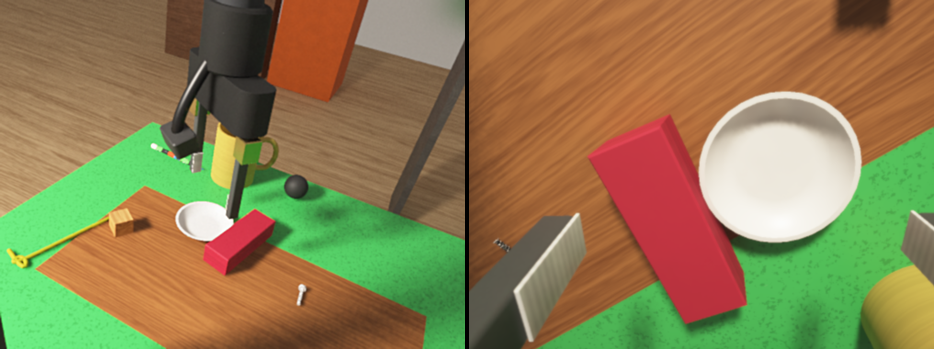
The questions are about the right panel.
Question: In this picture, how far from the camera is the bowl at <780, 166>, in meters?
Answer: 0.178

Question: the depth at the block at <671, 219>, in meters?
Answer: 0.163

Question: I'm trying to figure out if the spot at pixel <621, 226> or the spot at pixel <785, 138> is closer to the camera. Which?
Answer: spot at pixel <785, 138>

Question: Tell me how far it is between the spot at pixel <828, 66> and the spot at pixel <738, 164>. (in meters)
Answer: 0.070

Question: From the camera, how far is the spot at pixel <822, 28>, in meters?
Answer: 0.154

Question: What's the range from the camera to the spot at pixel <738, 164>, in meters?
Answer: 0.179

